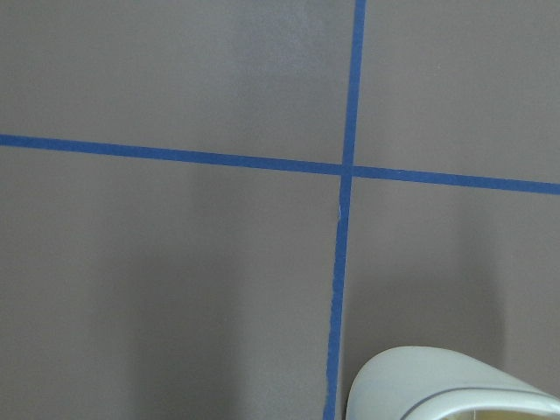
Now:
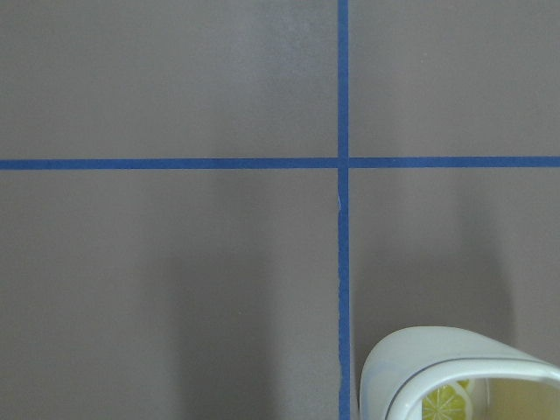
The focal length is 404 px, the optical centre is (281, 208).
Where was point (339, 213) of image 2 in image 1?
[339, 222]
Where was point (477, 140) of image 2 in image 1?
[483, 160]
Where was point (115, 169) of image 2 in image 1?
[102, 154]
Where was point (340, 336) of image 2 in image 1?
[330, 351]
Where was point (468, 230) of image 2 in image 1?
[467, 251]
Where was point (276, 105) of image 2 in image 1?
[282, 103]
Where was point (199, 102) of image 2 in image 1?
[201, 92]
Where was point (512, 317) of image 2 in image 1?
[504, 342]
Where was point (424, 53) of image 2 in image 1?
[438, 66]
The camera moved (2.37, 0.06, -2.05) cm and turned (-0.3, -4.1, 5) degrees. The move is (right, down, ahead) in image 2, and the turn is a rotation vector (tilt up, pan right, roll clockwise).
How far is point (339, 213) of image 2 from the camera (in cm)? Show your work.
Match in image 1: (339, 222)
Lens distortion: small
With the camera's turn undone = (339, 222) rotated by (0.3, 4.1, -5) degrees = (370, 214)
Shift in x = 370 - 339 = 31 px
Pixels from centre = 370 - 281 = 89 px
Depth = (focal length × move right - pixels from centre × move ahead) / shift = (404 × 2.37 - 89 × (-2.05)) / 31 = (957.48 - (-182.45)) / 31 = 1139.93 / 31 = 36.8 cm
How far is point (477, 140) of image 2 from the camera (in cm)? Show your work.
Match in image 1: (483, 160)
Lens distortion: small
With the camera's turn undone = (483, 160) rotated by (0.3, 4.1, -5) degrees = (515, 136)
Shift in x = 515 - 477 = 38 px
Pixels from centre = 515 - 281 = 234 px
Depth = (focal length × move right - pixels from centre × move ahead) / shift = (404 × 2.37 - 234 × (-2.05)) / 38 = (957.48 - (-479.7)) / 38 = 1437.18 / 38 = 37.8 cm
